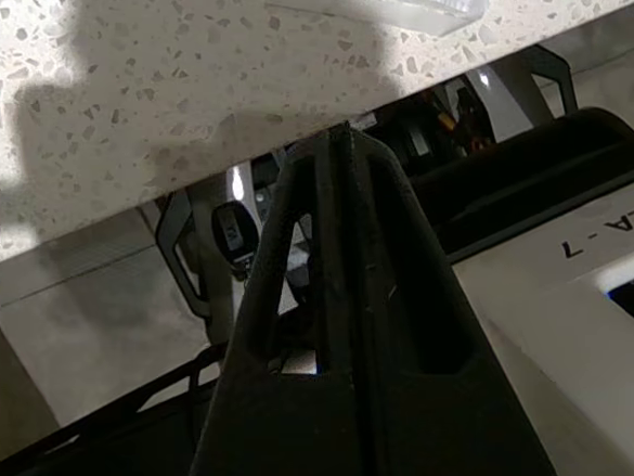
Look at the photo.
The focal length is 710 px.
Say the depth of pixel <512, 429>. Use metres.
0.080 metres.
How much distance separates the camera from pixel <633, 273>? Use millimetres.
331 millimetres.
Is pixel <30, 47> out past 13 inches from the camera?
Nope.
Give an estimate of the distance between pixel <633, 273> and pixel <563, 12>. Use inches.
5.8 inches.
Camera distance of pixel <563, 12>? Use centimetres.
23.2 centimetres.
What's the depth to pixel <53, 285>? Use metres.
1.187 metres.
